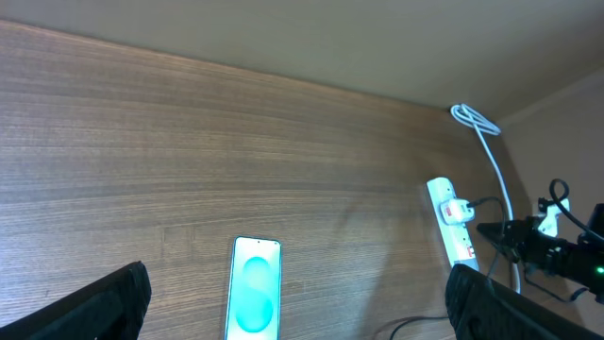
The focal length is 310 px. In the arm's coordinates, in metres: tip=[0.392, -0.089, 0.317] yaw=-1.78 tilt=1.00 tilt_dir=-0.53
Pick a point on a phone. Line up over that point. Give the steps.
Phone: at (255, 288)
Where the gripper would land: (174, 311)
Offset right in the image ≈ 0.095 m
Offset up in the image ≈ 0.030 m
Image right, in the arm's axes = (cos(yaw), sin(yaw)) = (cos(-1.78), sin(-1.78)) = (-0.208, -0.978)
Image up, in the arm's axes = (-sin(yaw), cos(yaw)) = (0.978, -0.208)
Move = offset right * image right + offset up * image up = 0.095 * (-0.208, -0.978) + 0.030 * (0.978, -0.208) = (0.010, -0.099) m
Target = tip + move = (0.392, -0.089) + (0.010, -0.099) = (0.402, -0.188) m
Length of the move = sqrt(0.010^2 + (-0.099)^2) = 0.100 m
Lined up before moving (within 0.02 m)? 0.100 >= 0.02, so no
